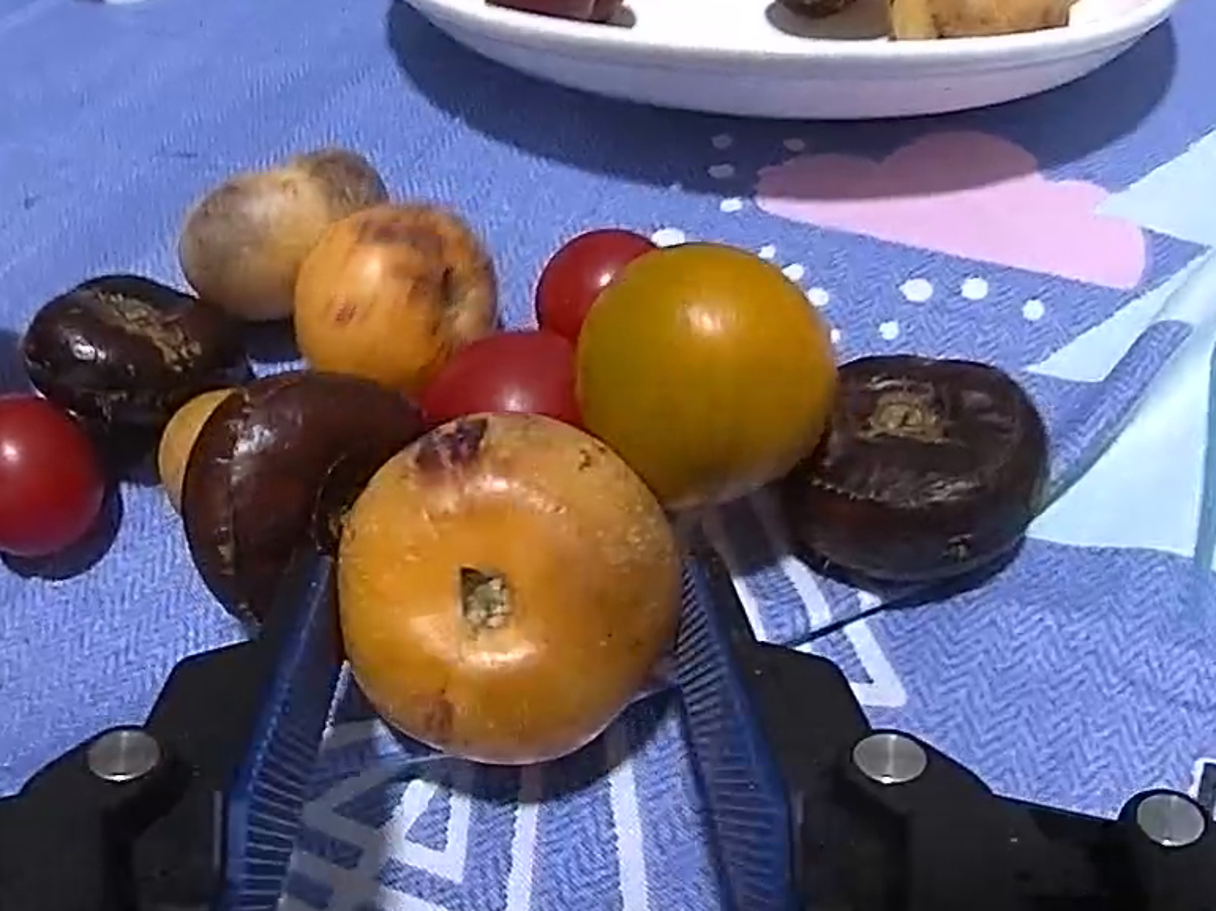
Query: Coming at the orange-brown round fruit at 509,564 from the side opposite the dark brown fruit at 921,479: is that the left or right in the camera image?
Result: left
Query: If a text caption were centered exactly between the dark brown fruit at 921,479 and the orange-brown round fruit at 509,564, on which side of the caption would the orange-brown round fruit at 509,564 be: left or right?
Result: left
